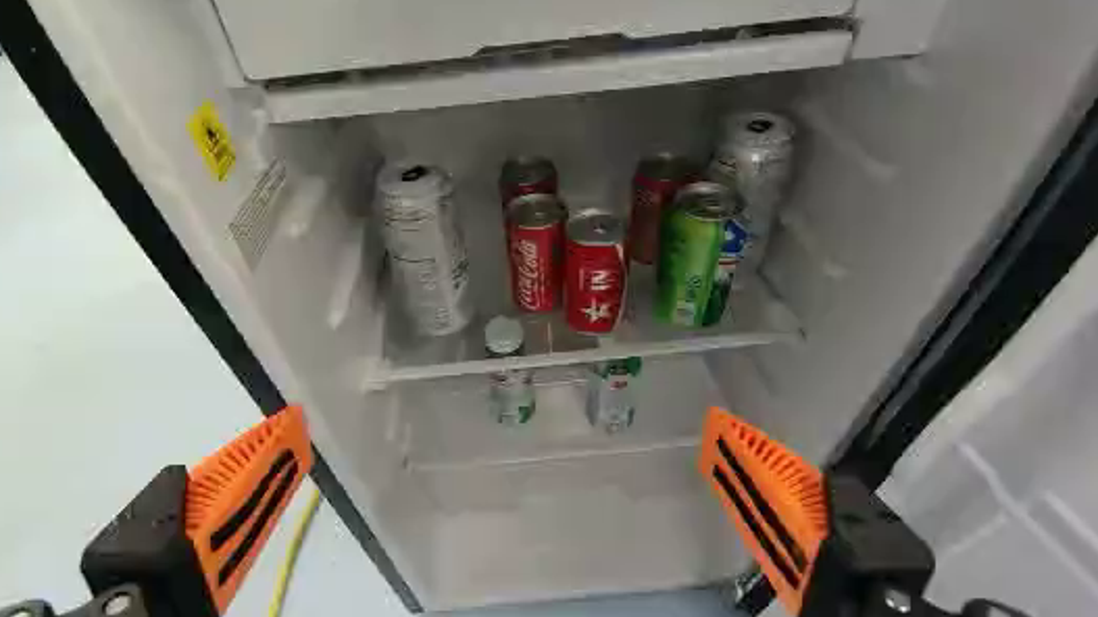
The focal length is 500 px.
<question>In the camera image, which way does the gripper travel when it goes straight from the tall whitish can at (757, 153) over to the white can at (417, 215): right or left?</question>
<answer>Left.</answer>
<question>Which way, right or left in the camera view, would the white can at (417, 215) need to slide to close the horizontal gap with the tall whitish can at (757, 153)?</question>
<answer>Right.</answer>
